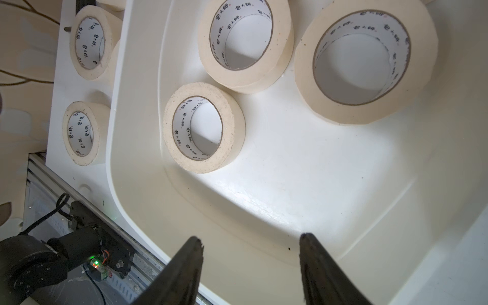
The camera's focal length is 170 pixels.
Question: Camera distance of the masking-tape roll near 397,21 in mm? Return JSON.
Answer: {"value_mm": 154}

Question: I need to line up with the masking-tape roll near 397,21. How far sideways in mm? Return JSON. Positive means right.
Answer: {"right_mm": 130}

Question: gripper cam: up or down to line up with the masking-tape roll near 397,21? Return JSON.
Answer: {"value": "up"}

